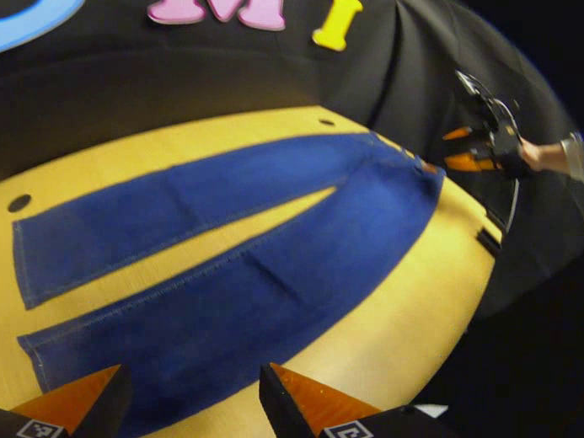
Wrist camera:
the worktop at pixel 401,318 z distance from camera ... 34.2cm
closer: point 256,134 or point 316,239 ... Point 316,239
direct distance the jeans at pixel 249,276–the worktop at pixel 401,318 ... 22.9cm
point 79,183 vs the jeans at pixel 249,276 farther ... Point 79,183
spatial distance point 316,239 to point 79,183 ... 45.1cm
